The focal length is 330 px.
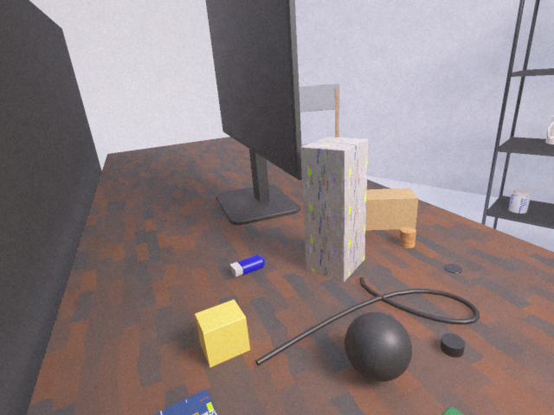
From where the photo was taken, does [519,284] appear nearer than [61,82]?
Yes

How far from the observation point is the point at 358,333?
0.33m

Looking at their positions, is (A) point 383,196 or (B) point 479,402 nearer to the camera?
(B) point 479,402

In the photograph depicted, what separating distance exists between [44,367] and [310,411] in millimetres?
316

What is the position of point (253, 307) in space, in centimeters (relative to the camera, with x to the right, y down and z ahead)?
(-3.3, 14.0, 46.6)

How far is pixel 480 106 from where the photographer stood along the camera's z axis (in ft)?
7.50

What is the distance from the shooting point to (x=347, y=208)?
468 millimetres

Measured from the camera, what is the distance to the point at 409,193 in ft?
2.13

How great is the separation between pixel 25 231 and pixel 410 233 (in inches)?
25.76

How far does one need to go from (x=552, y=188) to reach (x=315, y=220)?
239.8cm

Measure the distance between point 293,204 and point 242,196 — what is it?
0.15 metres

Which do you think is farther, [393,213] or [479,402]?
[393,213]

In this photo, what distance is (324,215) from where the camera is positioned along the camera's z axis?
0.48 metres

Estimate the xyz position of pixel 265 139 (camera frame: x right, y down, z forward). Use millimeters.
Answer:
(-23, -132, 643)

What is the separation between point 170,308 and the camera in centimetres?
47.7

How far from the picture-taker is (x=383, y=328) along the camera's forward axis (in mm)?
321

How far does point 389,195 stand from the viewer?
643 mm
